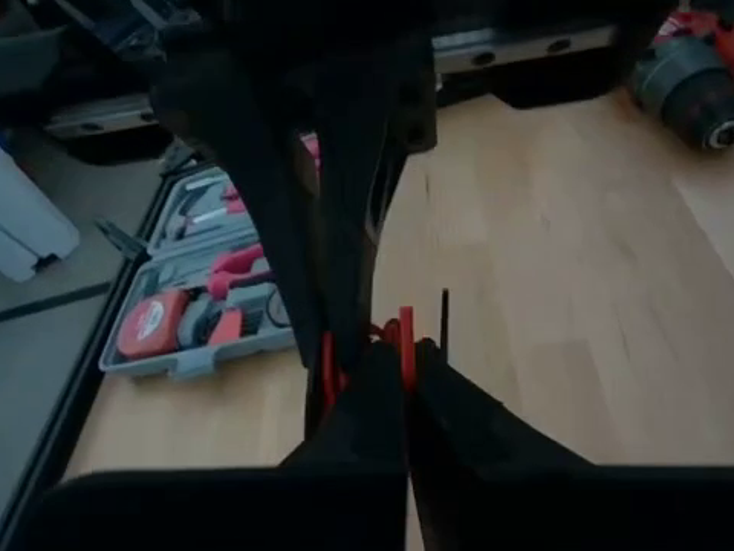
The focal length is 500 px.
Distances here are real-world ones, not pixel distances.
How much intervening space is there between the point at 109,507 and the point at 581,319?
0.31 m

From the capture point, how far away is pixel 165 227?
0.51 metres

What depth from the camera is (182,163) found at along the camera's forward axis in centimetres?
59.6

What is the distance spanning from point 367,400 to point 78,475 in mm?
388

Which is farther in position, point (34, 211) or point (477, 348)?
point (34, 211)

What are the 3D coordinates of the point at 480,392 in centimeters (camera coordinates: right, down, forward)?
(1.8, 1.9, 8.0)

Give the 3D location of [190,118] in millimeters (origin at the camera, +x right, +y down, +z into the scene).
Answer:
(-47, -41, 130)

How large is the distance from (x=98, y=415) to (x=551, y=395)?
1.149 feet

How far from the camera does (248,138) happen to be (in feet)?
0.42

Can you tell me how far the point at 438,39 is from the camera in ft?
0.43

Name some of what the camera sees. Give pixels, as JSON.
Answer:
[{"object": "red wire", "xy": [392, 331]}]

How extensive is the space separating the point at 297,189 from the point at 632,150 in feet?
1.11

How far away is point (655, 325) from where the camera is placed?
0.933 feet

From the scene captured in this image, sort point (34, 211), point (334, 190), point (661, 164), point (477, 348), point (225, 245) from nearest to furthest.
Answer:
point (334, 190), point (477, 348), point (661, 164), point (225, 245), point (34, 211)

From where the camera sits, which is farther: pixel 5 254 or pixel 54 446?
pixel 5 254

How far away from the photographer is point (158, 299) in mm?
426

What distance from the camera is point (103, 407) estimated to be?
405mm

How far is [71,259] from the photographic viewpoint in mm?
2269
